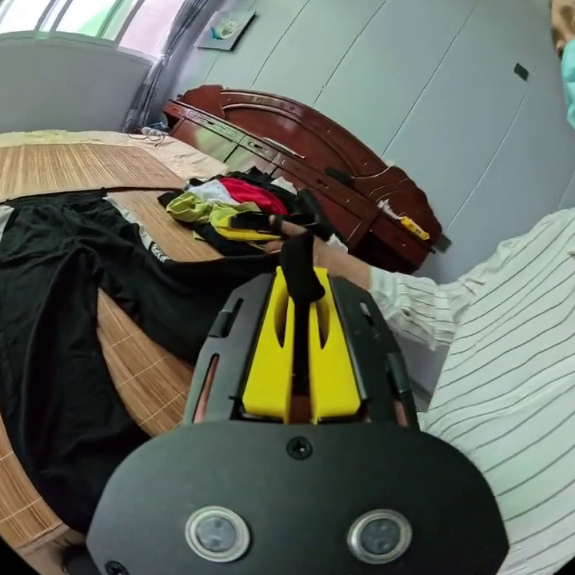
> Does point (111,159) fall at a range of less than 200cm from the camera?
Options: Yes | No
Yes
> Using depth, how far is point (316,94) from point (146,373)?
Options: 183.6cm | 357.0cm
183.6cm
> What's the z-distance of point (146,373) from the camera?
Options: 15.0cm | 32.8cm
32.8cm
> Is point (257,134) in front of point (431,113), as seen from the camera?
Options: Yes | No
No
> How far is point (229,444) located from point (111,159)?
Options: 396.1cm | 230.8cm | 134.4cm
134.4cm
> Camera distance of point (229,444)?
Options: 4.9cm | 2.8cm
4.9cm
